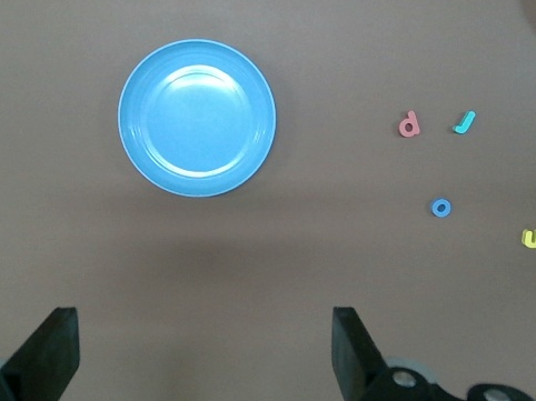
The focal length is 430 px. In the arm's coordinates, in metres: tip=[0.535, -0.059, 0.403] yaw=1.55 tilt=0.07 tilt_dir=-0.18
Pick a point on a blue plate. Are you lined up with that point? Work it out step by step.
Blue plate: at (197, 103)
Spot straight below the gripper: (229, 152)
Offset right in the picture ≈ -0.040 m
Offset up in the picture ≈ 0.063 m
Picture right, in the arm's axes = (cos(yaw), sin(yaw)) = (cos(1.55), sin(1.55)) = (0.021, 1.000)
Picture up, in the arm's axes = (-sin(yaw), cos(yaw)) = (-1.000, 0.021)
Move = offset right × picture right + offset up × picture up = -0.040 × (0.021, 1.000) + 0.063 × (-1.000, 0.021) = (-0.064, -0.039) m
Goal = tip + move = (0.535, -0.059) + (-0.064, -0.039) = (0.471, -0.098) m
Length of the move = √((-0.064)² + (-0.039)²) = 0.075 m
Lined up (within 0.02 m)? 0.075 ≥ 0.02, so no
